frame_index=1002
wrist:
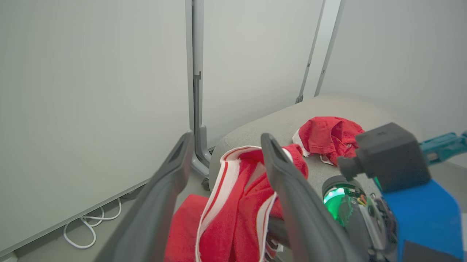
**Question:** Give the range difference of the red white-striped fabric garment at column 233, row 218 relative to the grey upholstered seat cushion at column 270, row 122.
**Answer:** -551 millimetres

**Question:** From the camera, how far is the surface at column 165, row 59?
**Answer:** 635 millimetres

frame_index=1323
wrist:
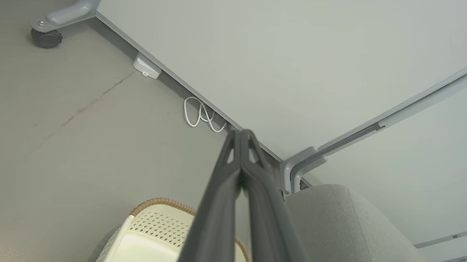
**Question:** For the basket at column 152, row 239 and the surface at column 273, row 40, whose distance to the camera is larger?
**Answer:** the surface at column 273, row 40

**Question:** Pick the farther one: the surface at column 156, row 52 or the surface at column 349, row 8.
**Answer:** the surface at column 156, row 52

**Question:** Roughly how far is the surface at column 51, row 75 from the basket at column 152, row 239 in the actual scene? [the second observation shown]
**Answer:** 487 millimetres

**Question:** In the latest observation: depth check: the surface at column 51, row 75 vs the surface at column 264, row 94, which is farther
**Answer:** the surface at column 264, row 94

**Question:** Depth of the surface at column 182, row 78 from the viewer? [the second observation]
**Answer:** 775 millimetres

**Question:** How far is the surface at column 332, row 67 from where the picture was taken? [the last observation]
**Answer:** 661 millimetres

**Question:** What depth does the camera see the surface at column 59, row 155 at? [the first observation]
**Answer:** 499 millimetres

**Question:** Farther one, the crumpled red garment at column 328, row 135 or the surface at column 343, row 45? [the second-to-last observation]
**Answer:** the surface at column 343, row 45

